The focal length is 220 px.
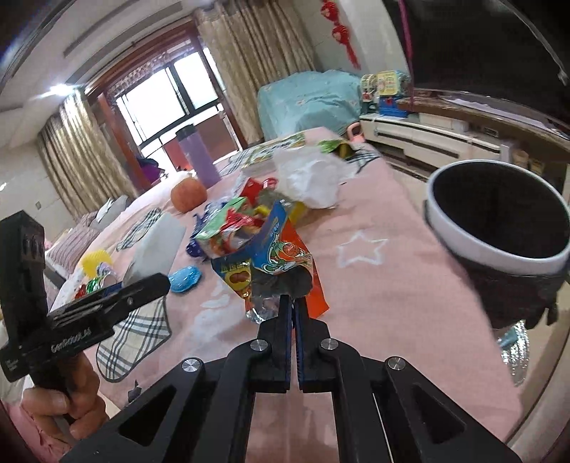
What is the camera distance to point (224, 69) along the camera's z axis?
173.8 cm

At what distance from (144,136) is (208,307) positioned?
4344mm

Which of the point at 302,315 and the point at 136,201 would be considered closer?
the point at 302,315

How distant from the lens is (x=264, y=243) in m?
0.125

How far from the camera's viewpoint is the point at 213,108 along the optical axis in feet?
10.506

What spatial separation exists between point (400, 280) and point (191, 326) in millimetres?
211

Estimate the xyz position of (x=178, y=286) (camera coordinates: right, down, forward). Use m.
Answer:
(-0.147, 0.056, 0.259)

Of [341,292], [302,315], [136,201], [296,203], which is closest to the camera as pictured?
[302,315]

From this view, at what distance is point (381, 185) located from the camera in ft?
0.892

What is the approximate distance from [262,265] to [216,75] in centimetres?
273.1

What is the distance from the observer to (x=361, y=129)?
1.526 meters

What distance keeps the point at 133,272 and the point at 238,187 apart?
37.3 centimetres

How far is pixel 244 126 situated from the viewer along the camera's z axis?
219.2cm

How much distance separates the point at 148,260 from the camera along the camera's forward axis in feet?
0.491

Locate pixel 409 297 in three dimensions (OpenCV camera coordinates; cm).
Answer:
(9.3, 4.1, 14.9)

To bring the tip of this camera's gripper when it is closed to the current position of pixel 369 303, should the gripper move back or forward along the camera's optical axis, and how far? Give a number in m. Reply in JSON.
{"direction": "forward", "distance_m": 0.032}

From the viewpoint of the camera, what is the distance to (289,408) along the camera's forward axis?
0.119 metres

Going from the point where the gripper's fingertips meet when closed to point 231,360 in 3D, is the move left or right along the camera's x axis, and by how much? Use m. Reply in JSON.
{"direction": "left", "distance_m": 0.022}

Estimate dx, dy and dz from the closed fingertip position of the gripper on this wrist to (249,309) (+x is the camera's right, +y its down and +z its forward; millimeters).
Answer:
(-26, 3, 0)

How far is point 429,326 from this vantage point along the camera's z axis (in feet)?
0.414

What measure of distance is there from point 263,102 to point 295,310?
237.0 centimetres

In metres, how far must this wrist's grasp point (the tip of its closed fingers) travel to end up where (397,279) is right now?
0.096

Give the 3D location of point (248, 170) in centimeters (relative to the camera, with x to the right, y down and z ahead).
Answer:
(-9.6, -17.1, 47.8)

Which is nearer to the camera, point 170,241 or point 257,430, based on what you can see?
point 257,430

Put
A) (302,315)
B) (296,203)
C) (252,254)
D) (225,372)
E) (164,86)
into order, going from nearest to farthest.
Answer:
(225,372) < (302,315) < (252,254) < (296,203) < (164,86)

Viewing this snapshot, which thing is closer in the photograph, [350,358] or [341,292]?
[350,358]

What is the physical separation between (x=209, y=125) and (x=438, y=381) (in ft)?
13.636
